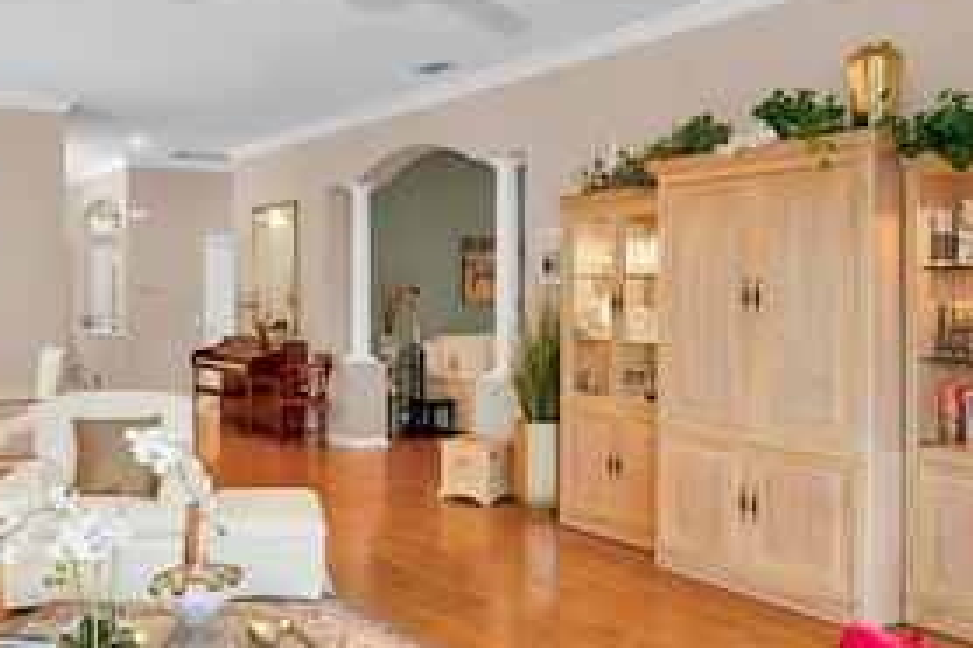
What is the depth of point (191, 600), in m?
3.184
